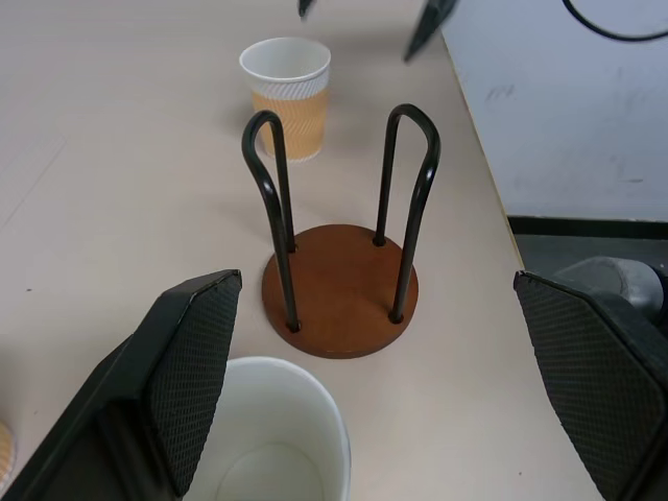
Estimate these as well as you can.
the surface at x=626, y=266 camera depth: 41 centimetres
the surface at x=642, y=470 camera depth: 6 centimetres
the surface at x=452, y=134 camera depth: 40 centimetres
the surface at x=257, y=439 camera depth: 21 centimetres
